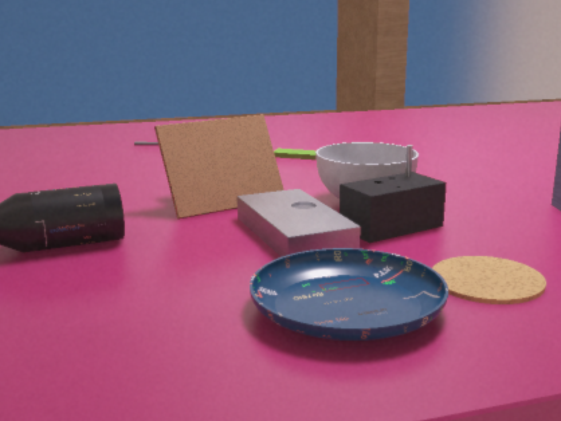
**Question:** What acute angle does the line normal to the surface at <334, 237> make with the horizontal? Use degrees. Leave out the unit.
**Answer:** 1

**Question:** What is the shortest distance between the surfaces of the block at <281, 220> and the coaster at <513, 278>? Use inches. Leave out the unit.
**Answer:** 2.8

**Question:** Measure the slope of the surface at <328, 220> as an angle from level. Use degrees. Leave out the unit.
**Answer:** 0

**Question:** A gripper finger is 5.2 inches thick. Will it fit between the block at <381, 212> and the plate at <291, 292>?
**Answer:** nope

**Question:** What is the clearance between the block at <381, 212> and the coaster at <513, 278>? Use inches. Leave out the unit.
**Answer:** 2.9

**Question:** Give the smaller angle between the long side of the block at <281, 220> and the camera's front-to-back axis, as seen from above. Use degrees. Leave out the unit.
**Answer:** 22

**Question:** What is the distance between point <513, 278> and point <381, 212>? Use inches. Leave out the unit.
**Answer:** 5.3

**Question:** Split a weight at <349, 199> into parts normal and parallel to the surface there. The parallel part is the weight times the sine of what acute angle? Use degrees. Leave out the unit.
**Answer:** 90

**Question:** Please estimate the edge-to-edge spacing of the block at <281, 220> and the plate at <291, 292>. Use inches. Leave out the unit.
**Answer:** 1.0

